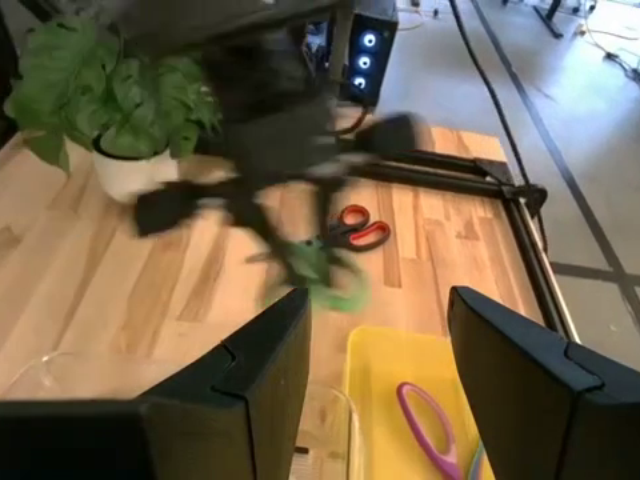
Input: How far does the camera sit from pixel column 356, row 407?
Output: It's 16.9in away.
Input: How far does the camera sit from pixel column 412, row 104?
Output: It's 104.4in away.
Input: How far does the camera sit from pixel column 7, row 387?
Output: It's 15.8in away.
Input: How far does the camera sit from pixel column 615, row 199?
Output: It's 89.6in away.
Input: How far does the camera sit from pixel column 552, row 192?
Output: It's 88.0in away.
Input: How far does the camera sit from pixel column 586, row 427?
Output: It's 2.1in away.
